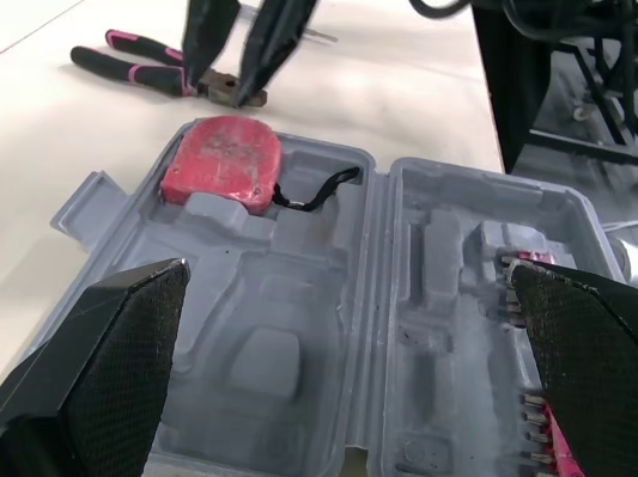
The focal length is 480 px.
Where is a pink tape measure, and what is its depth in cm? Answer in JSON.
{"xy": [223, 158], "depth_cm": 26.1}
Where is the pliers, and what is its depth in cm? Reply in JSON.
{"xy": [165, 78], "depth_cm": 33.3}
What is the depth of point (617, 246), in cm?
32.6
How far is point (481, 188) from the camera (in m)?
0.28
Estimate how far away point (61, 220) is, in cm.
20.0
